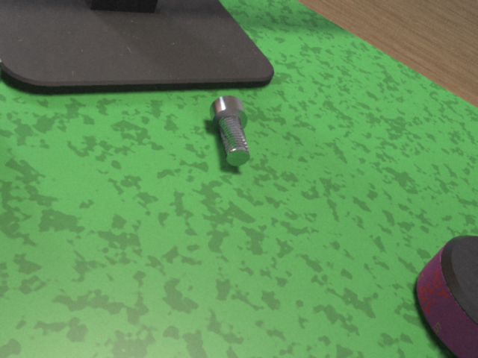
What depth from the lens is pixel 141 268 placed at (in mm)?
283

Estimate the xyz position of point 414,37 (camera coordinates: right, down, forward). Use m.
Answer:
(0.938, -0.758, 2.951)

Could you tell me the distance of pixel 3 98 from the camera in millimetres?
337

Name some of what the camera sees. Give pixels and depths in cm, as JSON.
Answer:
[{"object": "bolt", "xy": [231, 127], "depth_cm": 36.7}]

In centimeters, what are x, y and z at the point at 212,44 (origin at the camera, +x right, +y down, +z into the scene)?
(-2.2, -11.1, 45.5)

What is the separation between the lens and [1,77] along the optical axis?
0.347 metres

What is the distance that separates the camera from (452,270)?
0.314 meters

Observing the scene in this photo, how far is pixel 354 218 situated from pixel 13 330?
225mm

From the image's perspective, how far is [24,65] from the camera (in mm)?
351

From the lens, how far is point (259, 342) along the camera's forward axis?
276 millimetres

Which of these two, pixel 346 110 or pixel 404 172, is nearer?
pixel 404 172

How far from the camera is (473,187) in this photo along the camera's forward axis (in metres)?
0.458

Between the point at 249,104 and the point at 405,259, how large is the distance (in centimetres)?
16.4

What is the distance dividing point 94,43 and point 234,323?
0.755ft

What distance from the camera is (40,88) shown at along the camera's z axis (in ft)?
1.138

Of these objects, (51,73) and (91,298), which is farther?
(51,73)

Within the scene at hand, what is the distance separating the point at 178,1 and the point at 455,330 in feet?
1.148

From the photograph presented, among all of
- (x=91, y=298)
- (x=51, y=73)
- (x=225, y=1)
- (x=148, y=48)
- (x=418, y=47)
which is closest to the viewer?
(x=91, y=298)
